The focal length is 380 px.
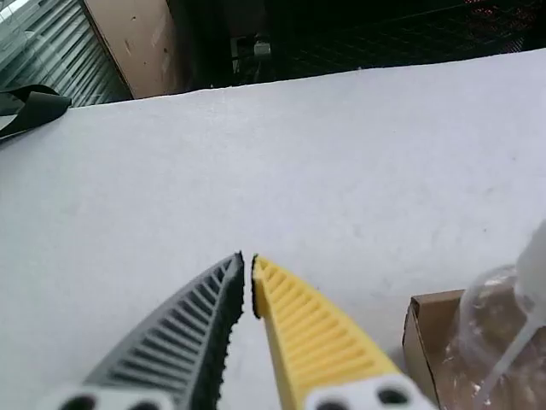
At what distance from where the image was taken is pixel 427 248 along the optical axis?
251mm

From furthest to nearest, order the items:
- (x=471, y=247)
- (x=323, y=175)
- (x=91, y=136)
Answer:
(x=91, y=136), (x=323, y=175), (x=471, y=247)

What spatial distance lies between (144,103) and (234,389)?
0.360m

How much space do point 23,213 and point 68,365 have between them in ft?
0.600

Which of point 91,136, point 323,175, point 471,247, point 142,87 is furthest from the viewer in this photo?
point 142,87

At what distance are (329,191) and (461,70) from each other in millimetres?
195

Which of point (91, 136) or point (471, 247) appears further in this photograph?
point (91, 136)

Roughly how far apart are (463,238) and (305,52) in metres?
0.502

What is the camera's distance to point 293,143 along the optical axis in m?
0.353

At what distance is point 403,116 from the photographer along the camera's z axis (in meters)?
0.346

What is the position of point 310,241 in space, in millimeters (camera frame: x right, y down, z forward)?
(28, 24, 274)

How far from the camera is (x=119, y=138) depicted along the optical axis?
0.422 meters

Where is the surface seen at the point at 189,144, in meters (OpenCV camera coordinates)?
(-0.081, -0.063, 0.387)

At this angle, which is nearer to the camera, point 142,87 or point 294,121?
point 294,121

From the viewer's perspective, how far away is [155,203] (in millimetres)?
336

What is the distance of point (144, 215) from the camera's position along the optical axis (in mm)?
328

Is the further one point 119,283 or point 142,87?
point 142,87

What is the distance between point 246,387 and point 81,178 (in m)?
0.275

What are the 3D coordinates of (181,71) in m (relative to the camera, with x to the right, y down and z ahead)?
(-0.324, -0.491, 1.396)

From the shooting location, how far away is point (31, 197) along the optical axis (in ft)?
1.241

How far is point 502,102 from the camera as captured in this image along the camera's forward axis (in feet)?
1.075

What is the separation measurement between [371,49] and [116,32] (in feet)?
2.247

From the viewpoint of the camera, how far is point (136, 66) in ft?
3.582
